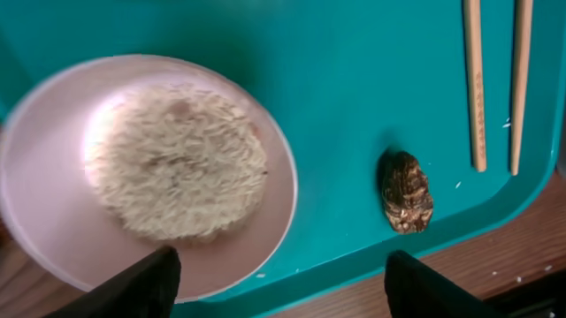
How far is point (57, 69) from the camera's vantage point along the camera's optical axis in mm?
140

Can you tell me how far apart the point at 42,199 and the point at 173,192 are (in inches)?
2.19

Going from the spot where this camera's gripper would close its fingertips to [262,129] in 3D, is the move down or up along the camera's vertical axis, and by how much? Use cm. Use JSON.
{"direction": "up", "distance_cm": 4.9}

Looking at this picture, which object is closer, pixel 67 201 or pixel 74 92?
pixel 74 92

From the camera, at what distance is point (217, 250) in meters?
0.163

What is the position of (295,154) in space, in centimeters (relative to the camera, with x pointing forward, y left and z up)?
(18.0, -0.7, 0.4)

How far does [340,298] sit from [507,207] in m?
0.147

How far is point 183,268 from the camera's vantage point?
15.9cm

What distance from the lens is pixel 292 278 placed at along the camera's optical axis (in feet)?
0.705

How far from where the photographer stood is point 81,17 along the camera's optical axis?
134mm

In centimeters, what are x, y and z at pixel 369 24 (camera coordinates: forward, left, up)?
(15.8, -4.7, 7.5)

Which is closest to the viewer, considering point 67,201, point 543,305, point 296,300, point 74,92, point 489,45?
point 74,92

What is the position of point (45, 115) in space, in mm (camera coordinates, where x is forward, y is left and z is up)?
(110, 92, 17)

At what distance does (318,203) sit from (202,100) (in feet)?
0.335

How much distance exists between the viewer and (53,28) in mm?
133

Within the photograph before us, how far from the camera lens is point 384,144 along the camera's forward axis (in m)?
0.188

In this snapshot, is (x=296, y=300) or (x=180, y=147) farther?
(x=296, y=300)

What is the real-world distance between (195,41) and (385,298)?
0.802ft

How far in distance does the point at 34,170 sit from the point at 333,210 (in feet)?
0.539

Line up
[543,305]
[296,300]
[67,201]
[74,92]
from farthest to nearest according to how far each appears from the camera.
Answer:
1. [543,305]
2. [296,300]
3. [67,201]
4. [74,92]

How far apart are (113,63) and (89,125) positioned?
0.055 meters

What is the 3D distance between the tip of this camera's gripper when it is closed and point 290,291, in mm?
132

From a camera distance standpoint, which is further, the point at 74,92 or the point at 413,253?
the point at 413,253

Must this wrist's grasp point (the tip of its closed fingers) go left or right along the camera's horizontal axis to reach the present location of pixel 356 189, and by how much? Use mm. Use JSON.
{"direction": "right", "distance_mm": 51}

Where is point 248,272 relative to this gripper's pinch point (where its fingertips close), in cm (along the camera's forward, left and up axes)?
(5.6, 1.8, -2.6)

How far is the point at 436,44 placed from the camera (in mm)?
169

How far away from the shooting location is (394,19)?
0.522 ft
